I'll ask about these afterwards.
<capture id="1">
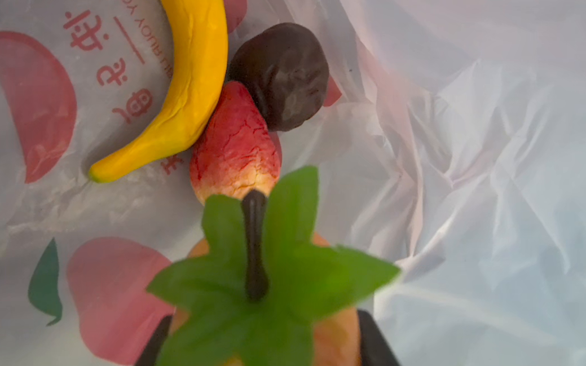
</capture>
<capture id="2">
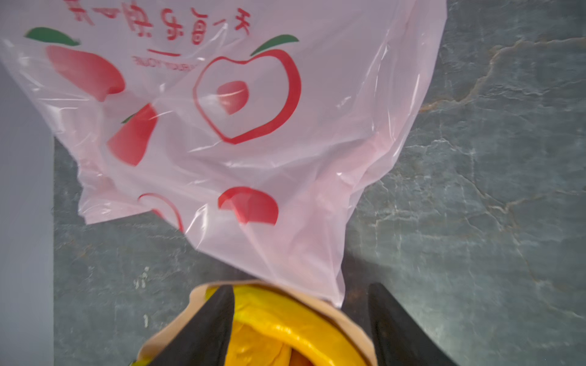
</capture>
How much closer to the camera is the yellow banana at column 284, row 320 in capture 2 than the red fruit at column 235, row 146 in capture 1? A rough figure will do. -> 4cm
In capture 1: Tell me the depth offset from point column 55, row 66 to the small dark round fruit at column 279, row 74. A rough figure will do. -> 6cm
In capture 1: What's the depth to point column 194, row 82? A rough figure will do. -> 19cm
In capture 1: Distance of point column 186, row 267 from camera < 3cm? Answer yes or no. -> No
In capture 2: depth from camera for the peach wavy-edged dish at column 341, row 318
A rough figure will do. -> 16cm
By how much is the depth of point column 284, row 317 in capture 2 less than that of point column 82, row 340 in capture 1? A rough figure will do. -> 3cm
